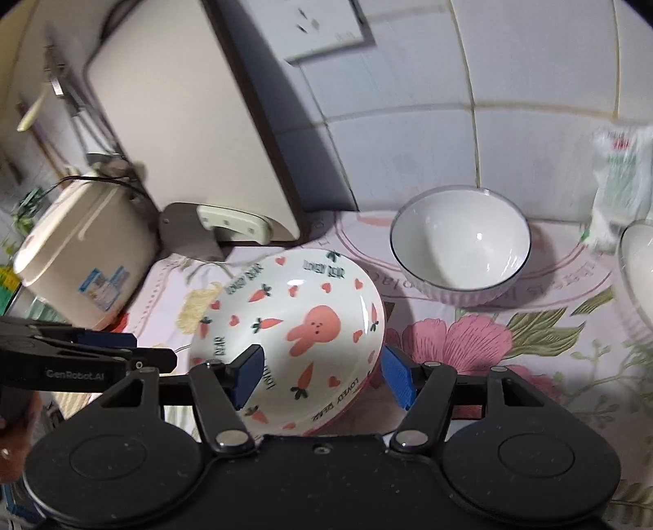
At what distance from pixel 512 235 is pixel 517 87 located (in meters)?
0.135

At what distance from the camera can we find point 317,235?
371mm

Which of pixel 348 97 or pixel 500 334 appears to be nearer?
pixel 500 334

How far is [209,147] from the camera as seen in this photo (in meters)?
0.313

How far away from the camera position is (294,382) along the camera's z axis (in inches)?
10.25

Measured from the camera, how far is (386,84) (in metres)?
0.233

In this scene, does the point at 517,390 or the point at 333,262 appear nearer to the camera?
the point at 517,390

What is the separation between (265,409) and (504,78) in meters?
0.362

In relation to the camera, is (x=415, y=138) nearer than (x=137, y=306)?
Yes

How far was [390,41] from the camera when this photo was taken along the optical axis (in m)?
0.194

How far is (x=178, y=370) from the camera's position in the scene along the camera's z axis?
326mm

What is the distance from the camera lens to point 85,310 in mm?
391

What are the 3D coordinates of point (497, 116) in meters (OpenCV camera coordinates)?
(0.161, -0.152, 0.213)

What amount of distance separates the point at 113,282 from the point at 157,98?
30.3 cm

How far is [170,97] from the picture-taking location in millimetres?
274

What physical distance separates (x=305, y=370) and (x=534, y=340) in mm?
203

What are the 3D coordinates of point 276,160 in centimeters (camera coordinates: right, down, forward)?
(-4.7, -13.0, 30.3)

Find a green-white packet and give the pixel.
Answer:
(620, 175)
